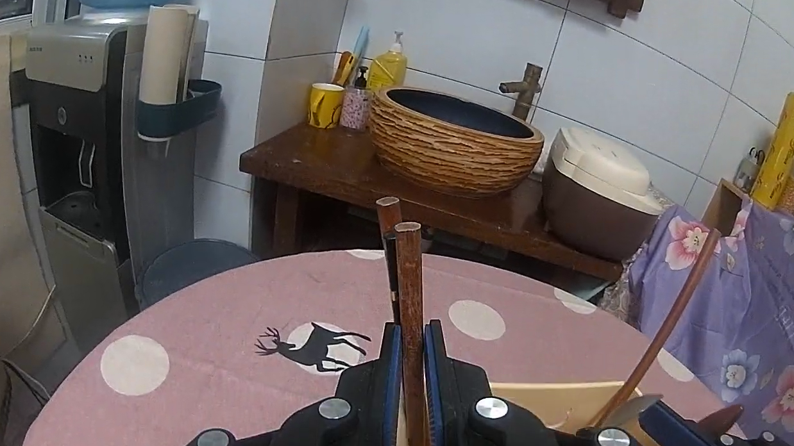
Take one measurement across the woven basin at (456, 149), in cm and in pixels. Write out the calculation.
Actual span ~ 35.3 cm
Edges: (366, 123), (532, 167)
Apparent span = sqrt((532 - 366)**2 + (167 - 123)**2) = 172 px
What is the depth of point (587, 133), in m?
0.77
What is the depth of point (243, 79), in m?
0.72
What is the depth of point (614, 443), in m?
0.06
